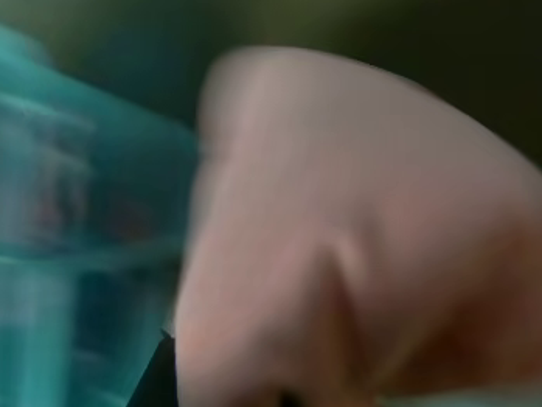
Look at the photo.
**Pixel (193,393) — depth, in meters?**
0.070 meters

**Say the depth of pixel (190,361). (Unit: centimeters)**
8.1 centimeters

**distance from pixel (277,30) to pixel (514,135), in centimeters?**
13.7 centimeters

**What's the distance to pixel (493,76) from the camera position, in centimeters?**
22.4 centimeters

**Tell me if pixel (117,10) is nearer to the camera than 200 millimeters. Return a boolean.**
false

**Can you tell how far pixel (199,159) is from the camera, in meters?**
0.294 meters

